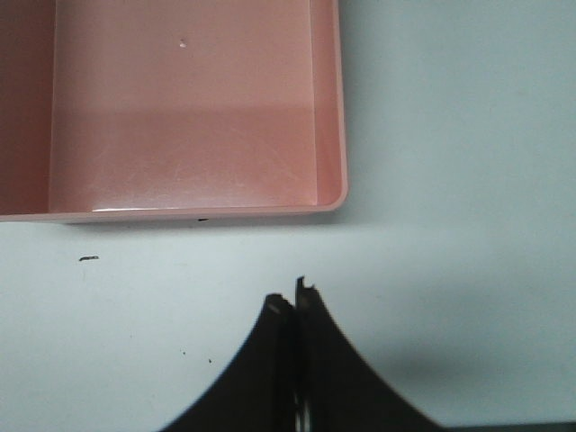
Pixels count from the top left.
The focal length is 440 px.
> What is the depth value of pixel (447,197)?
14.6 in.
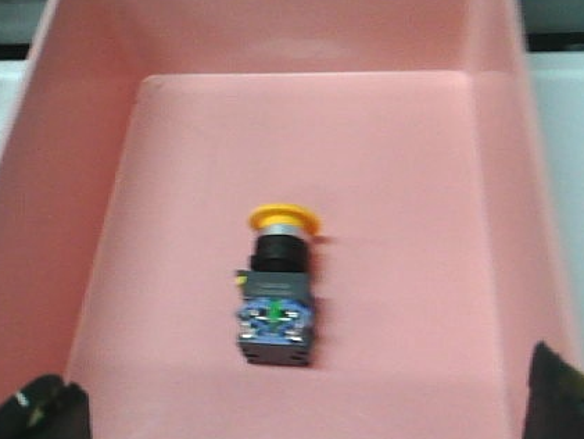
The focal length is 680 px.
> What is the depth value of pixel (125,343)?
14.0 in.
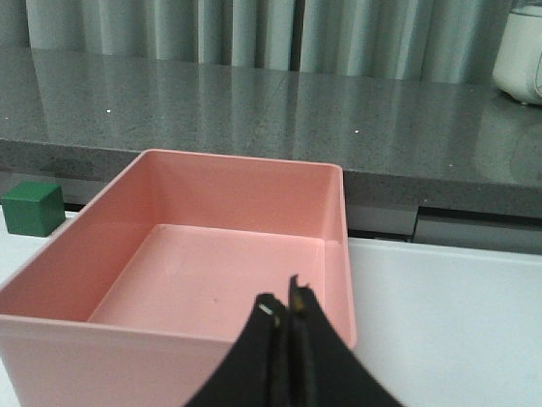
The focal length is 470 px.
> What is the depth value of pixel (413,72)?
45.5 in.
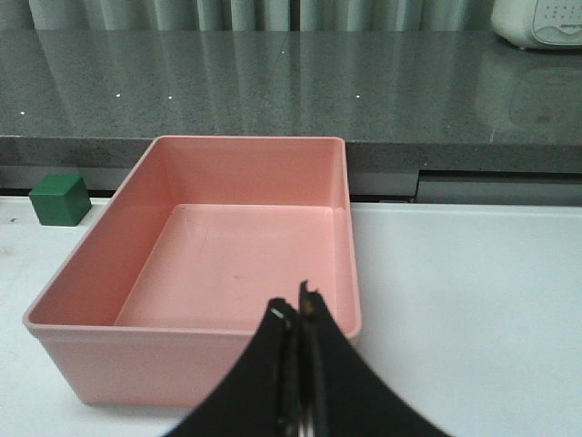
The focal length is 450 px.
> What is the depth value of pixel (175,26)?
45.1 in.
